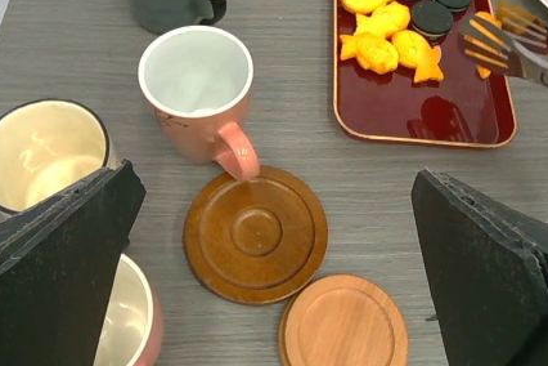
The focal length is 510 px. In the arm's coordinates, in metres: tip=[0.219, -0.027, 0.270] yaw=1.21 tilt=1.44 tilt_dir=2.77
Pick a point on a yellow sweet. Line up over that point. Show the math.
Yellow sweet: at (374, 53)
Going straight down, the gripper lands at: (257, 336)
Offset right in the image ≈ 0.107 m
Offset up in the image ≈ 0.250 m
Image right, in the arm's axes = (cos(yaw), sin(yaw)) = (cos(1.21), sin(1.21)) = (0.353, 0.936)
Image up, in the arm's axes = (-sin(yaw), cos(yaw)) = (-0.936, 0.353)
Move = offset right × image right + offset up × image up = 0.107 × (0.353, 0.936) + 0.250 × (-0.936, 0.353) = (-0.196, 0.188) m
Target = tip + move = (0.219, -0.027) + (-0.196, 0.188) = (0.023, 0.161) m
Length of the move = √((-0.196)² + 0.188²) = 0.272 m
Already lined up (within 0.02 m)? 0.272 ≥ 0.02, so no
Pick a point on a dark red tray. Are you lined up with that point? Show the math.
Dark red tray: at (462, 111)
Going straight down, the gripper lands at: (257, 336)
Offset right in the image ≈ 0.189 m
Offset up in the image ≈ 0.198 m
Image right, in the arm's axes = (cos(yaw), sin(yaw)) = (cos(1.21), sin(1.21)) = (0.353, 0.936)
Image up, in the arm's axes = (-sin(yaw), cos(yaw)) = (-0.936, 0.353)
Move = offset right × image right + offset up × image up = 0.189 × (0.353, 0.936) + 0.198 × (-0.936, 0.353) = (-0.119, 0.247) m
Target = tip + move = (0.219, -0.027) + (-0.119, 0.247) = (0.100, 0.220) m
Length of the move = √((-0.119)² + 0.247²) = 0.274 m
Lined up (within 0.02 m)? 0.274 ≥ 0.02, so no
